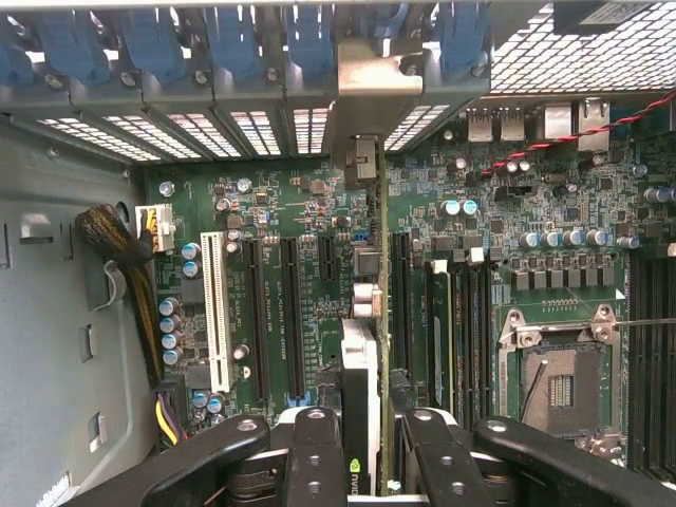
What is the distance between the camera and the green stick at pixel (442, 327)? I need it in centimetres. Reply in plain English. 23cm from the camera.
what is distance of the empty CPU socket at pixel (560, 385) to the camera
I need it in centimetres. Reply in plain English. Its depth is about 25cm.
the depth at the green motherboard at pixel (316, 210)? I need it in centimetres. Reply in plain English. Roughly 23cm from the viewpoint.
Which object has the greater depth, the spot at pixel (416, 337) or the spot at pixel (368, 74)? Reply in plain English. My answer is the spot at pixel (416, 337).
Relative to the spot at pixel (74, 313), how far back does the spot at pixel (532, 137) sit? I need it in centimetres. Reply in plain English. Approximately 6cm.
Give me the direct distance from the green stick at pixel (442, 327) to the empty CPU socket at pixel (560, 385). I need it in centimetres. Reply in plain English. ~9cm
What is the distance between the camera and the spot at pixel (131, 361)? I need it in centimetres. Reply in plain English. 21cm, roughly.
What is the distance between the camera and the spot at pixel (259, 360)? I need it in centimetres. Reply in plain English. About 23cm.
